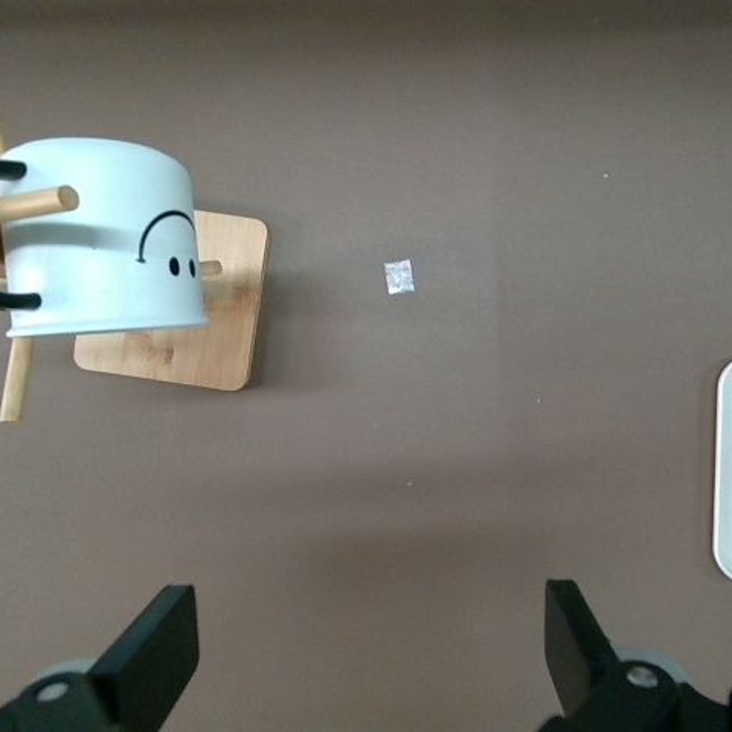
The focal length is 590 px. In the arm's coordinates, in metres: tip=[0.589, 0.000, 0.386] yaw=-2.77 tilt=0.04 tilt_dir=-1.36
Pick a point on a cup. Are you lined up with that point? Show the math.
Cup: pixel (110, 266)
Spot straight below the gripper: (399, 419)
Error right in the image ≈ -0.125 m
Error up in the image ≈ 0.109 m
Image right, in the arm's axes = (cos(yaw), sin(yaw)) = (cos(-2.77), sin(-2.77)) = (-0.932, -0.363)
Image up, in the arm's axes = (-sin(yaw), cos(yaw)) = (0.363, -0.932)
Move = error right * image right + error up * image up = -0.125 * (-0.932, -0.363) + 0.109 * (0.363, -0.932) = (0.156, -0.056) m
Goal = tip + move = (0.589, 0.000) + (0.156, -0.056) = (0.745, -0.056) m
Distance to move = sqrt(0.156^2 + (-0.056)^2) = 0.166 m
Lined up (within 0.02 m)? 0.166 >= 0.02, so no
